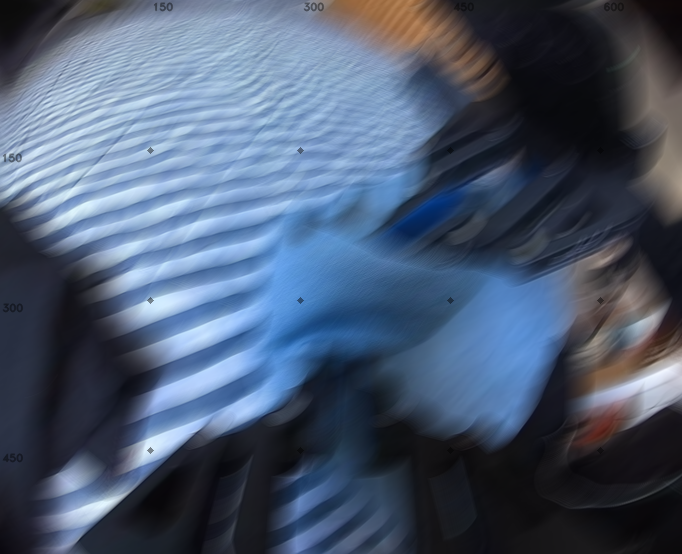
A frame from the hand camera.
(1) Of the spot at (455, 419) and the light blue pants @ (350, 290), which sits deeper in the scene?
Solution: Probably the spot at (455, 419).
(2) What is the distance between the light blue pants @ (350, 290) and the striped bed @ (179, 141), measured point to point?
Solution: Just about 7.2 inches.
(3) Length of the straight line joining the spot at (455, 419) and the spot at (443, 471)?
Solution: Around 5.4 inches, point to point.
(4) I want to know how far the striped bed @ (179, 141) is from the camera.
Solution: I'd estimate 6.1 inches.
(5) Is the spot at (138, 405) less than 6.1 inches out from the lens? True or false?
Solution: true
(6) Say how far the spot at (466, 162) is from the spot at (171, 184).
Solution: Straight line: 7.2 inches.
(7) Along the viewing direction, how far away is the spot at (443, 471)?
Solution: Maybe 2.0 inches.
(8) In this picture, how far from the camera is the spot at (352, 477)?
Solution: I'd estimate 4.9 inches.
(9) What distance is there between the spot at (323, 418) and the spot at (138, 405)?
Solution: I get 3.9 inches.
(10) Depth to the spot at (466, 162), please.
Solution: Its depth is about 4.3 inches.
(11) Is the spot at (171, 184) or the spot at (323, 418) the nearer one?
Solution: That would be the spot at (323, 418).
